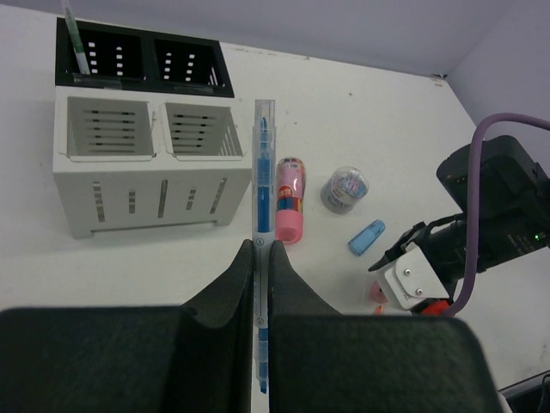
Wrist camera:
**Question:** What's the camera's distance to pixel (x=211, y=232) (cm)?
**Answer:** Roughly 44.7 cm from the viewpoint.

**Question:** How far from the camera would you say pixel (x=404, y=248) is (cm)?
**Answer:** Looks like 35.5 cm.

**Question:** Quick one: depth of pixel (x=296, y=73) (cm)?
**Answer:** It's roughly 69.6 cm from the lens.

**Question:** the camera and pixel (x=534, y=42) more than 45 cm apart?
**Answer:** yep

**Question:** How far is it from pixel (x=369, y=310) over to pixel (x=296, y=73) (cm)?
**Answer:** Just about 48.9 cm.

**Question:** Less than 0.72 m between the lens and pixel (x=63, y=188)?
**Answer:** yep

